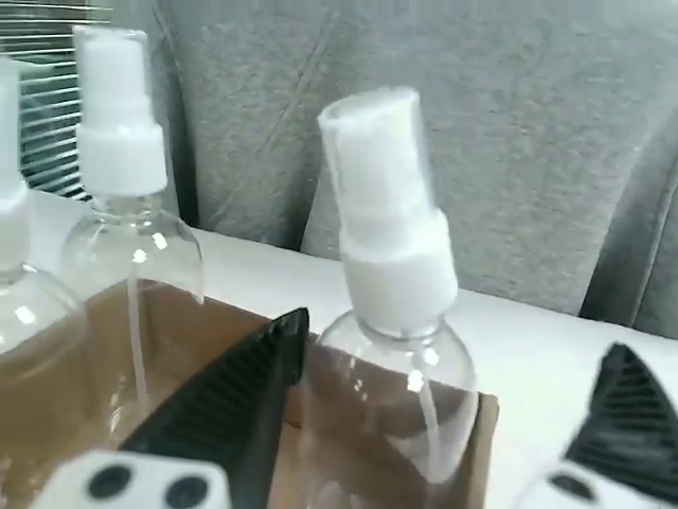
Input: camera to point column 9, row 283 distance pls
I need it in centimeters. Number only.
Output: 10.5
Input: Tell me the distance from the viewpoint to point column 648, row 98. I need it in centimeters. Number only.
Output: 24.4
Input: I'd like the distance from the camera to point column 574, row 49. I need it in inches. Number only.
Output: 9.5
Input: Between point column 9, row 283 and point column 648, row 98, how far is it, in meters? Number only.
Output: 0.280
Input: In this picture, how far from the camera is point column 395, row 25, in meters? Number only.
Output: 0.257
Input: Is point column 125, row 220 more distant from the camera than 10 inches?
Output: No.
